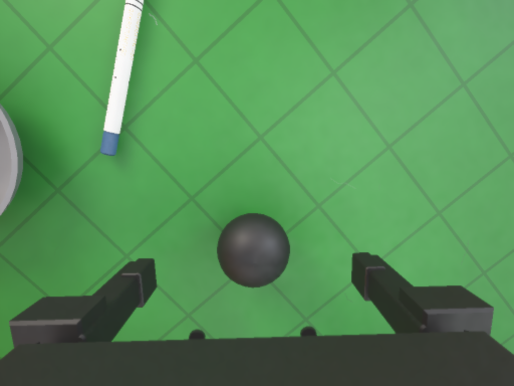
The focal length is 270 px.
Prompt: Homework: in the wrist camera image, how far above or below the gripper axis is the pen? Reply in plain English.
Response: In the gripper frame, the vertical correction needed to align with the pen is 0.106 m up.

Prompt: Given the gripper's current pointing direction, how far ahead of the fingertips is the pen? Reply in plain English.
Response: The remaining forward travel before the fingers are even with the pen is 0.023 m.

Prompt: Does the spot at x=197, y=158 lie closer than 0.042 m to the tips of the claw? Yes or no?
Response: No

Prompt: is the gripper right of the pen
Yes or no?
Response: Yes

Prompt: Up-down offset from the TCP line to the ball, per the wrist camera? Reply in plain English.
Response: To line the gripper up with the ball in its own frame, it must move 0.014 m up.

